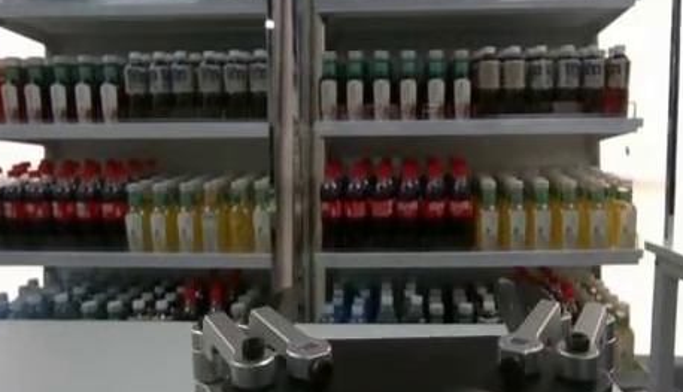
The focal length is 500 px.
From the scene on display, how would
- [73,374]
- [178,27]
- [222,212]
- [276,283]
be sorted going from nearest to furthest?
1. [73,374]
2. [276,283]
3. [222,212]
4. [178,27]

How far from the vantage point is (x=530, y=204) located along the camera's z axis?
129.4 cm

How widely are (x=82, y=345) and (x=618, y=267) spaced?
5.452ft

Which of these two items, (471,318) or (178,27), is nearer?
(471,318)

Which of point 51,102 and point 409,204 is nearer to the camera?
point 409,204

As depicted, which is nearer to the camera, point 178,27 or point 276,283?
point 276,283

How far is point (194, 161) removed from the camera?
68.08 inches

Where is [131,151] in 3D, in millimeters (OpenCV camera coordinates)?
(-707, -153, 1747)

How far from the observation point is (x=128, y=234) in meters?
1.426

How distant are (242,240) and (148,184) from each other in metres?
0.325

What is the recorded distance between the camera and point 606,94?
126.7 cm

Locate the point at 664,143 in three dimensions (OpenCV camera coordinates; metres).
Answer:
(1.155, -0.186, 1.660)

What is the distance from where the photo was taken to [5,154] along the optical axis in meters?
2.140

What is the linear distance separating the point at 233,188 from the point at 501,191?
0.740 metres

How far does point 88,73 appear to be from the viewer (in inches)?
56.61

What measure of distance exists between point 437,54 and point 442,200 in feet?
1.306

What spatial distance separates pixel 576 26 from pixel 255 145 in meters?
1.105

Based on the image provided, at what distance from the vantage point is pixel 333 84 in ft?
4.423

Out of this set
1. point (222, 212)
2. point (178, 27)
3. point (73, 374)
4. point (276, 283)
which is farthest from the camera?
point (178, 27)

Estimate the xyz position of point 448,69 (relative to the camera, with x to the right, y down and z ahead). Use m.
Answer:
(0.293, -0.347, 1.330)

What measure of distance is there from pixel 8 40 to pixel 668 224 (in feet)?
7.964

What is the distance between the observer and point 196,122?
1.368 metres

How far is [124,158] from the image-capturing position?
1.766m
